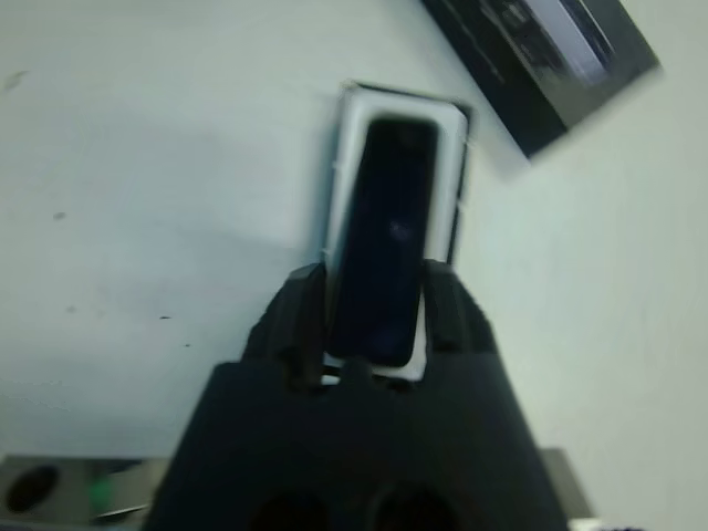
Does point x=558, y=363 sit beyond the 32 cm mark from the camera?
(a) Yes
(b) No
b
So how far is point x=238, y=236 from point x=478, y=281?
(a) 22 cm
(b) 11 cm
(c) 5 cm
b
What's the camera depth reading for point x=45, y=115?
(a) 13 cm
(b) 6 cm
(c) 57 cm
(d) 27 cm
a
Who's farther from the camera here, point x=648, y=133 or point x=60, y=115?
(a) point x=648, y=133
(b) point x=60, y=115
a
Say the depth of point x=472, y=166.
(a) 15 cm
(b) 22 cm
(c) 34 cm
a
